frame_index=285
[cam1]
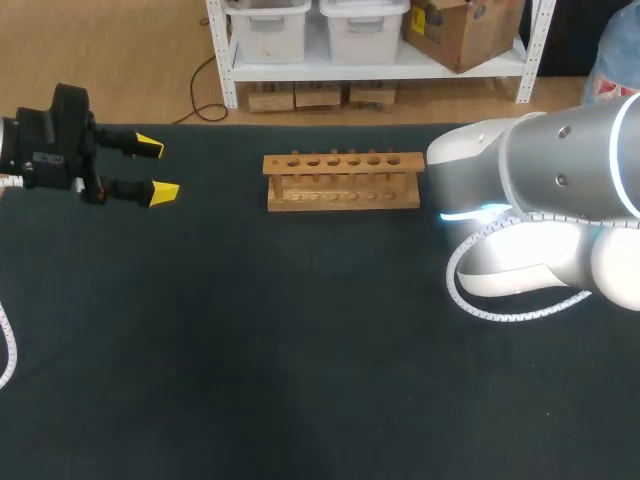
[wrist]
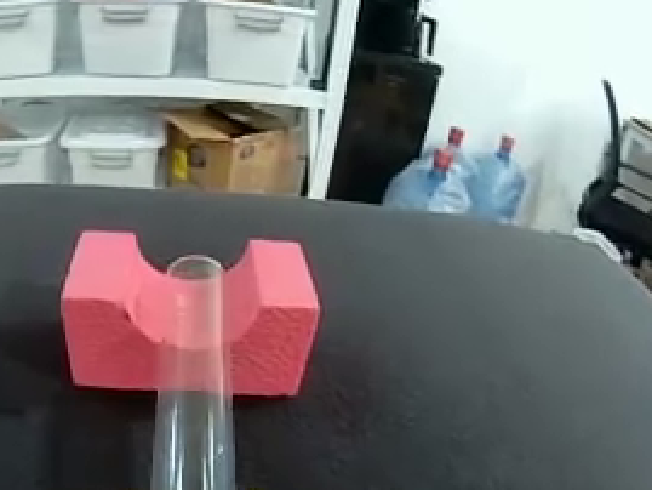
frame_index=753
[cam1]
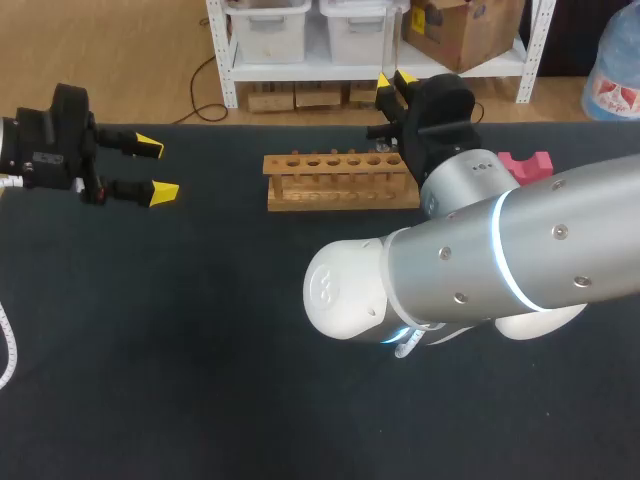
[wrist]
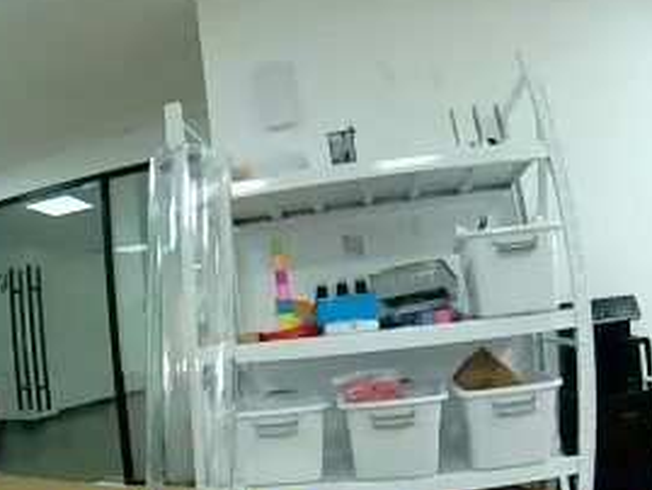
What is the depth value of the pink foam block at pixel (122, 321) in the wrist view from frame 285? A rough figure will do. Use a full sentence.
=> Judging by eye, the pink foam block at pixel (122, 321) in the wrist view from frame 285 is 14 centimeters from the camera.
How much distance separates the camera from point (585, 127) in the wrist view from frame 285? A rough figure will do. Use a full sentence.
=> Seen from the camera, point (585, 127) in the wrist view from frame 285 lies at a depth of 224 centimeters.
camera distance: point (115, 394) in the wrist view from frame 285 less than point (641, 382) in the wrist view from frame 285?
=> yes
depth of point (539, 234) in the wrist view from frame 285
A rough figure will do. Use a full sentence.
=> Point (539, 234) in the wrist view from frame 285 lies at roughly 38 centimeters from the camera.
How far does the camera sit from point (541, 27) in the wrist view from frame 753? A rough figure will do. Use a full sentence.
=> Point (541, 27) in the wrist view from frame 753 has a depth from the camera of 193 centimeters.
